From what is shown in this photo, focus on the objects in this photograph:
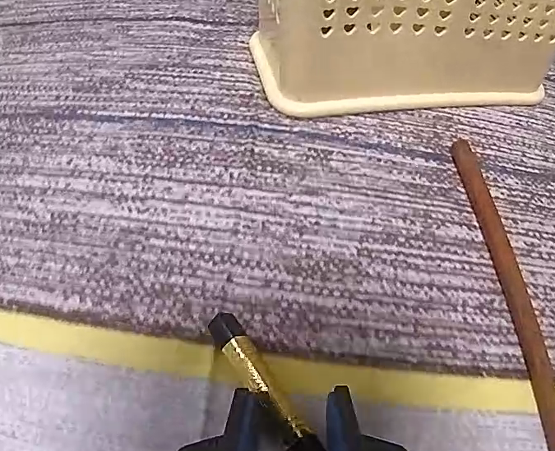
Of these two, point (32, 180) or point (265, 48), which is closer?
point (32, 180)

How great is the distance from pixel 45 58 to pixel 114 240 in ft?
0.39

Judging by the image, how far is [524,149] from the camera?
0.19m

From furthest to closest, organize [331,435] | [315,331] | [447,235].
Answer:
1. [447,235]
2. [315,331]
3. [331,435]

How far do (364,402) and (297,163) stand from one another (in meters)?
0.09

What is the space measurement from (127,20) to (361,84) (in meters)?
0.13

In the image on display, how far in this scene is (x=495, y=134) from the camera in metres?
0.20

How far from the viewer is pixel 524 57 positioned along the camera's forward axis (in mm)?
189

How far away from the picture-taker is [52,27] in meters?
0.23

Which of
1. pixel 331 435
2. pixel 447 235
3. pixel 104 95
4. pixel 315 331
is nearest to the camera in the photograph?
pixel 331 435

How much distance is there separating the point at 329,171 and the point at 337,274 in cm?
4.2

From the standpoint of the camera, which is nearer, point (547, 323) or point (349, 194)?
point (547, 323)

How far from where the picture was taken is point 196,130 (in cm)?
18.5

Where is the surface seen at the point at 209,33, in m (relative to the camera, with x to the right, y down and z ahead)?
(-0.032, -0.092, 0.227)

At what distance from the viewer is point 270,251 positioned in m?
0.15

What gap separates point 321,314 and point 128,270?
0.06m

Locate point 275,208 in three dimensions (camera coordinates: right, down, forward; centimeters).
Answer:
(-0.1, -0.6, 16.5)

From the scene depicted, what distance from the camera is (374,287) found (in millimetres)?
149

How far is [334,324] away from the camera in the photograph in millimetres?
142

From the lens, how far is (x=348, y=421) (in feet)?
0.33

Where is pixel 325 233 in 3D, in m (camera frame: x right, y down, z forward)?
(0.015, 0.003, 0.160)

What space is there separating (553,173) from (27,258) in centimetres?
19.9

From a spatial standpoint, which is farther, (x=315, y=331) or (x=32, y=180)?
(x=32, y=180)
